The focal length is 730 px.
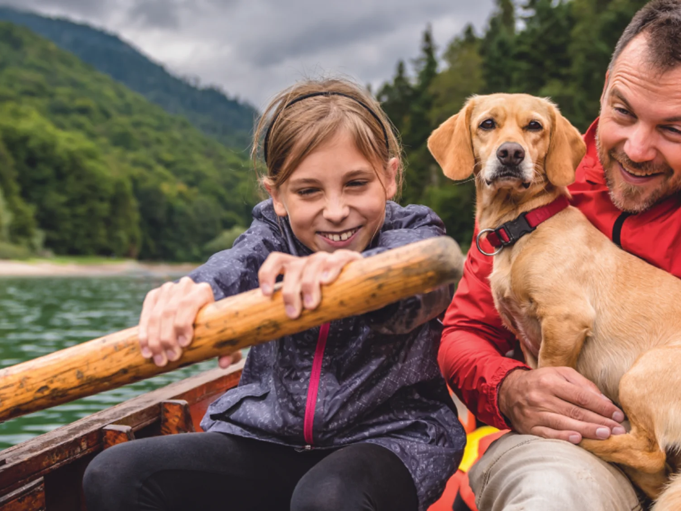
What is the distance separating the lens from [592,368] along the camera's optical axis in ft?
9.84

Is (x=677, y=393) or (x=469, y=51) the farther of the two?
(x=469, y=51)

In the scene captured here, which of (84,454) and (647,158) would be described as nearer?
(647,158)

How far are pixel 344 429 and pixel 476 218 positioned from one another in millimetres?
1393

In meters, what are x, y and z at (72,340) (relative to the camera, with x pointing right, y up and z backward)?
(-6.49, -2.06, -17.88)

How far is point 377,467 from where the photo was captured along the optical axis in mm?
2365

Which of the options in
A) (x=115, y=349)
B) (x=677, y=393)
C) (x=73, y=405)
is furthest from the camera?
(x=73, y=405)

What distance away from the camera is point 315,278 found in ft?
6.26

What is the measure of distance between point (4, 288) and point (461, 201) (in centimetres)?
2727

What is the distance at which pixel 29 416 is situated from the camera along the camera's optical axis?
36.3 feet

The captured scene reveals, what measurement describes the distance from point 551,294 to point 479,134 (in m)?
0.91

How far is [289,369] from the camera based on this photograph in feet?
8.85

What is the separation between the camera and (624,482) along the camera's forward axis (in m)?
2.61

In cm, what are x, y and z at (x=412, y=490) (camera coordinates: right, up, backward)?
(24, -80, -249)

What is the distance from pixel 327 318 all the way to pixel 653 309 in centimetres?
151

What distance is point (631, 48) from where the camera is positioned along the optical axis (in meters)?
2.80

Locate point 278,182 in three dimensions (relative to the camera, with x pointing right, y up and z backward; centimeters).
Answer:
(-24, 28, -285)

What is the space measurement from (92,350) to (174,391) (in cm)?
285

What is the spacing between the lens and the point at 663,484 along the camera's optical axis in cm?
259

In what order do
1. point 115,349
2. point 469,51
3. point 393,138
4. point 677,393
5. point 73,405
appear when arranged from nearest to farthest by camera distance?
point 115,349, point 677,393, point 393,138, point 73,405, point 469,51

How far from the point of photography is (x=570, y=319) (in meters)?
2.94

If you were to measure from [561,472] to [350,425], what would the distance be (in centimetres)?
73

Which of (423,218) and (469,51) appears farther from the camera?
(469,51)
